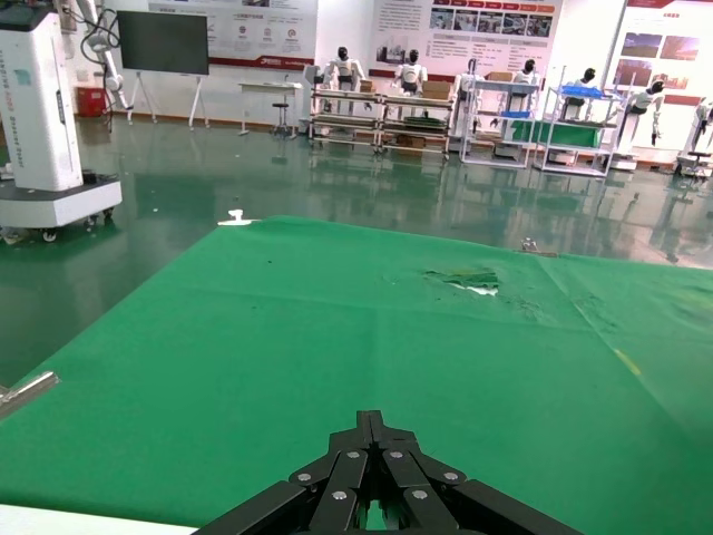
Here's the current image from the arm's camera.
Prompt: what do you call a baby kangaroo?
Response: a joey

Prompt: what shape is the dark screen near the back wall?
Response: a wide rectangle

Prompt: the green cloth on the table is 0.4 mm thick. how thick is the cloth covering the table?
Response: 0.4 mm

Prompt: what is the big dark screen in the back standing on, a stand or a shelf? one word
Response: stand

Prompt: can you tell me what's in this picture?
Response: a black gripper reaches over a table covered in torn green cloth, with humanoid robots, racks and wall posters across a shiny green floor in the background.

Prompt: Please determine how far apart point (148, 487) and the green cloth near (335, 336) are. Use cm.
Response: 23

